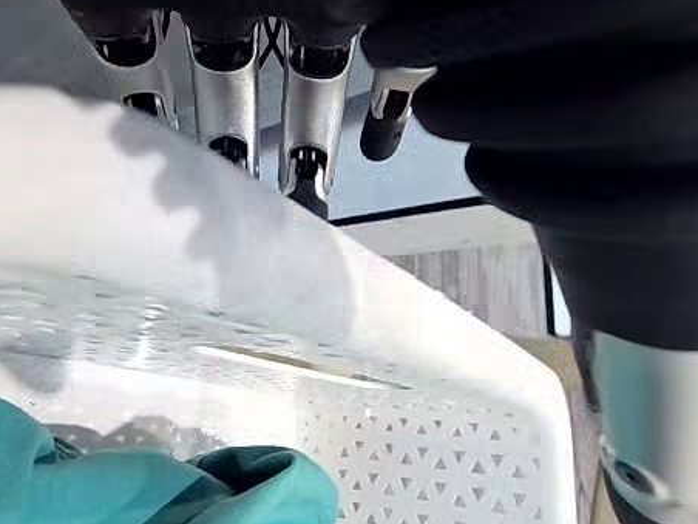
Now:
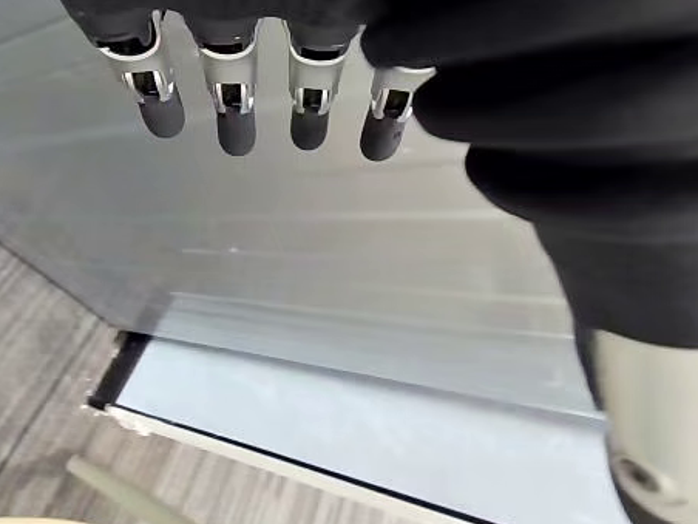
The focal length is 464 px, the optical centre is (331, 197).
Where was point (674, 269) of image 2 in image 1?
on the gripper
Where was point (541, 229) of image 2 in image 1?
on the gripper
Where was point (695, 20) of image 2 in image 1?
on the gripper
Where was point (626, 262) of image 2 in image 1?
on the gripper
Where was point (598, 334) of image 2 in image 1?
on the gripper
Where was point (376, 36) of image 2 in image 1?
on the gripper
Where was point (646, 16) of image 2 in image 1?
on the gripper
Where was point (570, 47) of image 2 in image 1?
on the gripper
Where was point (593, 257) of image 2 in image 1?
on the gripper
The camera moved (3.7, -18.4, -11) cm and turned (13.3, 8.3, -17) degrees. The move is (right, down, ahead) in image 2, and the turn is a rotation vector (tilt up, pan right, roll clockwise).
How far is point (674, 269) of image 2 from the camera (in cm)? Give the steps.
Match in image 1: it moves with the camera, so can't triangulate
Estimated depth: about 6.6 cm
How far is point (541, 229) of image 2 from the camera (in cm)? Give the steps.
Match in image 1: it moves with the camera, so can't triangulate
Estimated depth: about 7.7 cm
